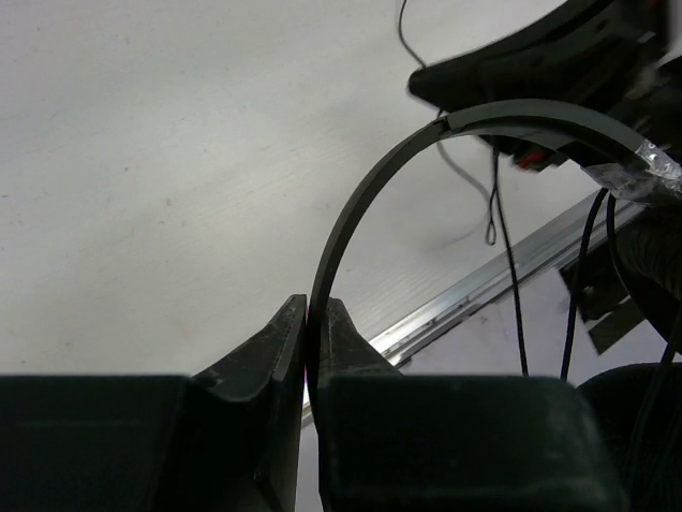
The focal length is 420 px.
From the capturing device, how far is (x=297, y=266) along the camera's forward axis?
1.308ft

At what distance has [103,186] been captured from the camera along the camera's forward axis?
1.170 feet

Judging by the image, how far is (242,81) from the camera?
0.40 m

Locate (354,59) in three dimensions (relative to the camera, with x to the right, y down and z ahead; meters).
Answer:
(0.014, -0.202, 0.433)

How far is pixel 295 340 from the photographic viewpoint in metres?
0.10

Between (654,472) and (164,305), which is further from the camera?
(164,305)

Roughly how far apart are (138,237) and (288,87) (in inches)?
7.90

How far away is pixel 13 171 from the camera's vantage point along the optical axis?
0.34m

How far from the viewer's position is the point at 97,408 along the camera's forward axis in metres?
0.03

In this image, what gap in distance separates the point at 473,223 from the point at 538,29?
243 mm

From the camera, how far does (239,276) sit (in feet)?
1.25

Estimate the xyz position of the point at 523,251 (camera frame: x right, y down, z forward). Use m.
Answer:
(0.203, -0.005, 0.470)

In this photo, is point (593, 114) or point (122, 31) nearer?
point (593, 114)

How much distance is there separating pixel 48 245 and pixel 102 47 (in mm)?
180

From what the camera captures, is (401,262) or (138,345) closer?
(138,345)

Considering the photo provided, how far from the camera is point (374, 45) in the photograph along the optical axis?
0.44m

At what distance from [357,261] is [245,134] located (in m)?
0.16

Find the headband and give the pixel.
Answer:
(447, 120)
